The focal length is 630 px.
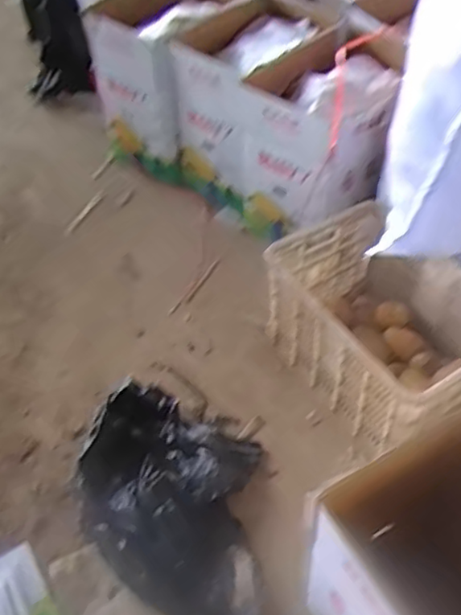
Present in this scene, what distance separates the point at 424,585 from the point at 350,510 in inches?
6.68

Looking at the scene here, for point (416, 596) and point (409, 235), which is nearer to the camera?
point (416, 596)

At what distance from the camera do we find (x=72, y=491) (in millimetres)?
1330

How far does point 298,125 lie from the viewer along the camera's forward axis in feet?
5.114

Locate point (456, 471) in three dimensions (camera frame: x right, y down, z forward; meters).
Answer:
(0.367, 0.267, 0.982)

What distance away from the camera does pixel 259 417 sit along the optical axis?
1.485 meters

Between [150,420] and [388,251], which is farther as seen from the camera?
[150,420]

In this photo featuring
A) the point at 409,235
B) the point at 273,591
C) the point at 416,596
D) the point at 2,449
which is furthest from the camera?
the point at 2,449

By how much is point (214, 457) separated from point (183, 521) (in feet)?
0.497

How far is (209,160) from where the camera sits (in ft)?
6.111

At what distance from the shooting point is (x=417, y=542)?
3.370ft

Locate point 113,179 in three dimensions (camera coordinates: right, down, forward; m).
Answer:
(-0.374, -0.413, 2.097)

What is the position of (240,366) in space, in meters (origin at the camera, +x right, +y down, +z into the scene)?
(0.029, 0.154, 1.605)

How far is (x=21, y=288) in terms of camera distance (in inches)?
66.81

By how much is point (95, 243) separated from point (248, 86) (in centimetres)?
61.3

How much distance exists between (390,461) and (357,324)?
1.977 feet

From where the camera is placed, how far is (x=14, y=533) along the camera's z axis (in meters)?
1.265

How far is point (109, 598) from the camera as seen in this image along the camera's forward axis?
122.7 cm

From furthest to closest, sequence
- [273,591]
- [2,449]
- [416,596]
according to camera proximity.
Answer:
[2,449] > [273,591] > [416,596]

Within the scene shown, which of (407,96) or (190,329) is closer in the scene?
(407,96)

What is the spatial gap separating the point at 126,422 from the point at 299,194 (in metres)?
0.761

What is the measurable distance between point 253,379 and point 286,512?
37.4 centimetres

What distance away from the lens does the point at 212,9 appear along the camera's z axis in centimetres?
187.8
